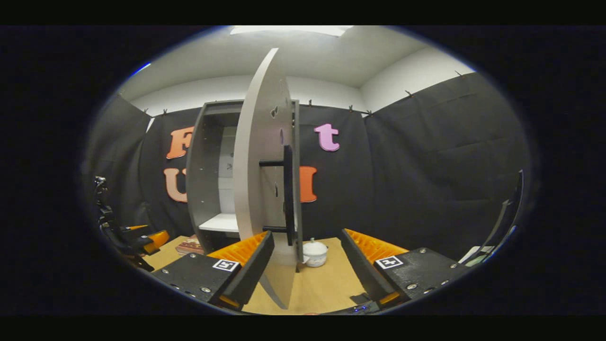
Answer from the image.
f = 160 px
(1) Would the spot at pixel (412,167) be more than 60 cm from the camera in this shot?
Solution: Yes.
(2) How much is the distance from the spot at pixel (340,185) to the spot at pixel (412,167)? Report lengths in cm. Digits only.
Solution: 55.9
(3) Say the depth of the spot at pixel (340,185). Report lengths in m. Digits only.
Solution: 1.112
